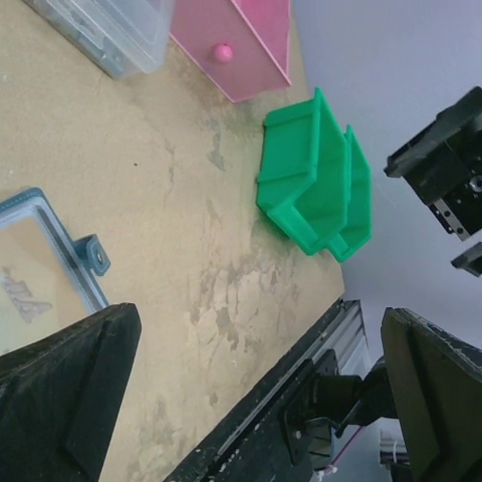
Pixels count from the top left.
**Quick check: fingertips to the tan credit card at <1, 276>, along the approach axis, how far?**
It's 5.4 centimeters.

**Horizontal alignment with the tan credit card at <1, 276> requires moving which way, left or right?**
Pretty sure it's left.

